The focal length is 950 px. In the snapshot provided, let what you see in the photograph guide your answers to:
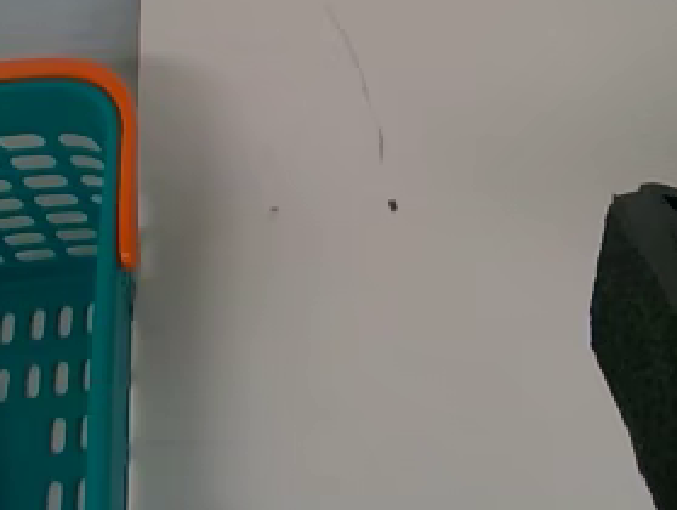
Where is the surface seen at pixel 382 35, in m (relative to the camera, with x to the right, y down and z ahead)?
(0.024, -0.119, 0.505)

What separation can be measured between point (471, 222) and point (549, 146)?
0.057 meters

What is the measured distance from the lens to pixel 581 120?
472 mm

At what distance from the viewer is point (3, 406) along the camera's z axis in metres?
0.589

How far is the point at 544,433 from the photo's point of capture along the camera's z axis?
41.3 cm

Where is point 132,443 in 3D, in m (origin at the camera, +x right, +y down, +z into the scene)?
(-0.091, 0.082, 0.429)

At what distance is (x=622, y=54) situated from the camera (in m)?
0.486

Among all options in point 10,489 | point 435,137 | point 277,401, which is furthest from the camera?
point 10,489

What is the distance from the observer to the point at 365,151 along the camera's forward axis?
0.477 meters

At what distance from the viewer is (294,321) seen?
1.459ft

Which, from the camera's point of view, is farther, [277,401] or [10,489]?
[10,489]

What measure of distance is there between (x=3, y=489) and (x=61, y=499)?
1.56 inches

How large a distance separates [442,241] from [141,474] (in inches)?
6.72

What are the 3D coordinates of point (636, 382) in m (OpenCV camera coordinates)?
(0.033, 0.014, 0.107)

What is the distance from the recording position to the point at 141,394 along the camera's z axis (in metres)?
0.437

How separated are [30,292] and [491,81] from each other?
330 millimetres

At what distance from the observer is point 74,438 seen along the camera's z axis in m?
0.570

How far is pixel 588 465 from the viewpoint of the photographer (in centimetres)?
40.7

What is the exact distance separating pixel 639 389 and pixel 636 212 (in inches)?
0.77

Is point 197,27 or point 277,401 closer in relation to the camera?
point 277,401

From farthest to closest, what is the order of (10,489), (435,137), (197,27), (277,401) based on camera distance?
(10,489) → (197,27) → (435,137) → (277,401)

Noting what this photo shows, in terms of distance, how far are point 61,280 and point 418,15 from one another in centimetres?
29.0

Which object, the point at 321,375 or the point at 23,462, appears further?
the point at 23,462
